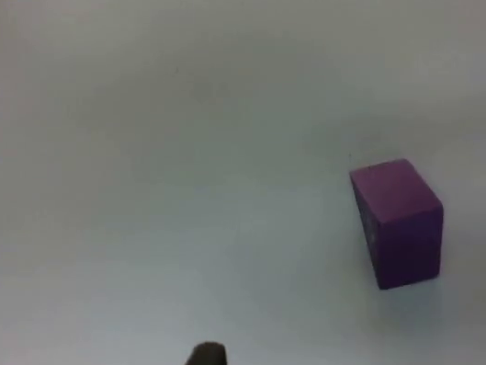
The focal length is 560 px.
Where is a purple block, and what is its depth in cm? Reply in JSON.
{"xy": [401, 210], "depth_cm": 23.5}
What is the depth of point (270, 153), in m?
0.27
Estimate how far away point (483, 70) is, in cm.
28.2
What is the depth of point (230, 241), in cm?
26.6
